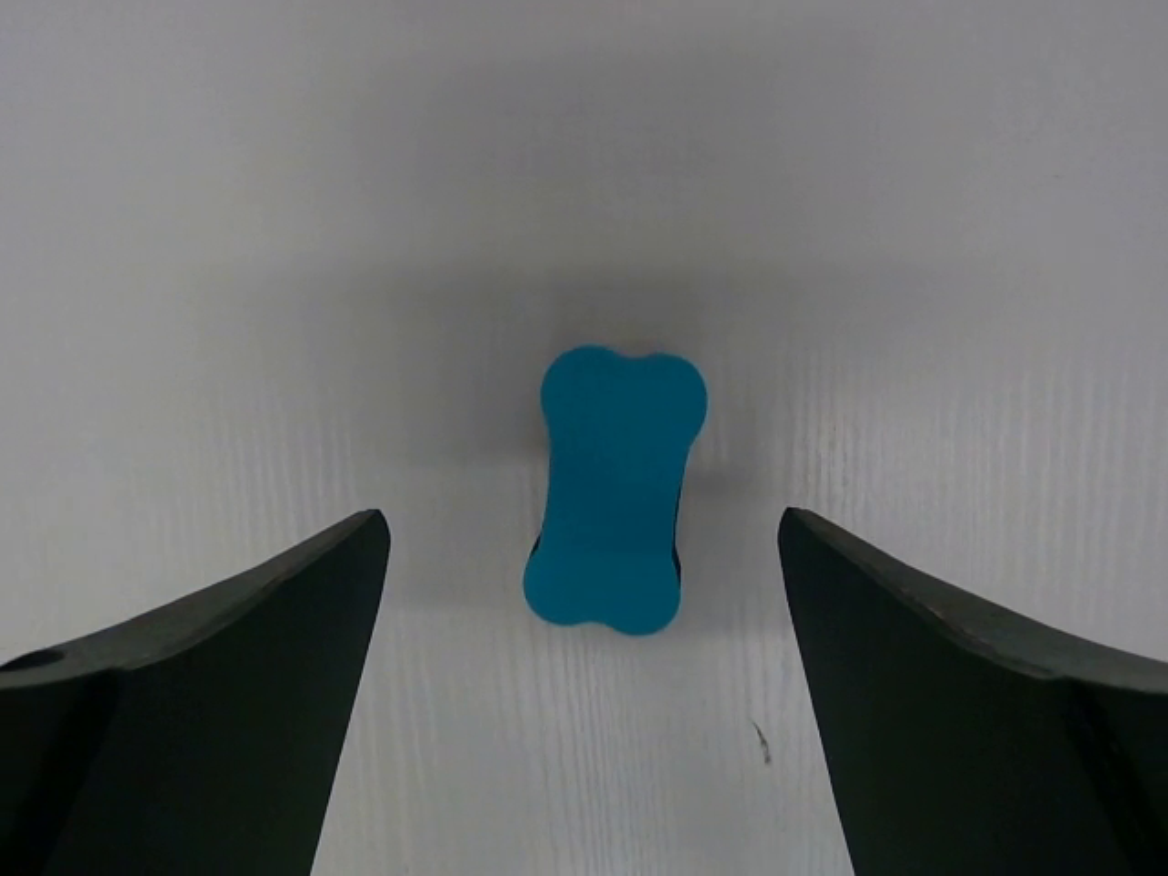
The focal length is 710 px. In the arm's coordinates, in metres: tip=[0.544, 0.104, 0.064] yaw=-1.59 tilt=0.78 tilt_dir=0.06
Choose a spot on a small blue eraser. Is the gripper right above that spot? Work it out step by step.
Small blue eraser: pixel (623, 415)
Going straight down, the gripper lands at: (586, 515)
Offset right in the picture: about 0.009 m
Offset up in the picture: about 0.023 m
Picture right, in the arm's axes = (cos(yaw), sin(yaw)) = (cos(-1.59), sin(-1.59)) = (-0.019, -1.000)
Picture up, in the arm's axes = (-sin(yaw), cos(yaw)) = (1.000, -0.019)
Move = offset right * picture right + offset up * picture up = 0.009 * (-0.019, -1.000) + 0.023 * (1.000, -0.019) = (0.023, -0.009) m
Goal = tip + move = (0.544, 0.104) + (0.023, -0.009) = (0.567, 0.095) m
Distance to move = sqrt(0.023^2 + (-0.009)^2) = 0.025 m
Lined up (within 0.02 m)? 0.025 >= 0.02, so no
